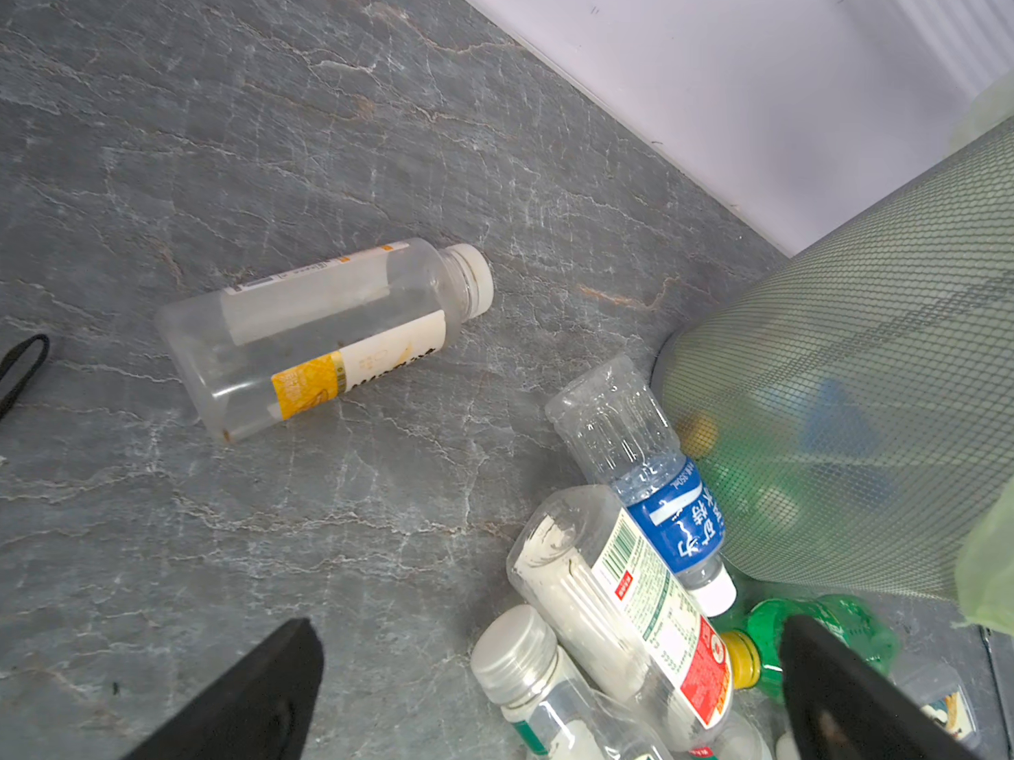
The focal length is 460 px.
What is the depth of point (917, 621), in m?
0.48
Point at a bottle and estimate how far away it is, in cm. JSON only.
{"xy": [278, 343], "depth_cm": 18.9}
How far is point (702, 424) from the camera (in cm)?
31.6
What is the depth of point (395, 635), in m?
0.23
